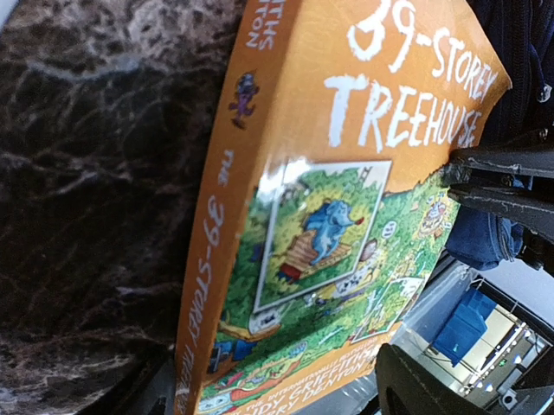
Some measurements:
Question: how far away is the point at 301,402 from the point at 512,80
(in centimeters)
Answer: About 20.8 centimeters, straight-line.

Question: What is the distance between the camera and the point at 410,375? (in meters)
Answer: Around 0.066 meters.

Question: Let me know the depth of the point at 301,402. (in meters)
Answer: About 0.135 meters.

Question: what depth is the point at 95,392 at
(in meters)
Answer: Approximately 0.082 meters.

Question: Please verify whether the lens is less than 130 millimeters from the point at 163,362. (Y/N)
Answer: Y

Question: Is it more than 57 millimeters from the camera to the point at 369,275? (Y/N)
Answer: Y

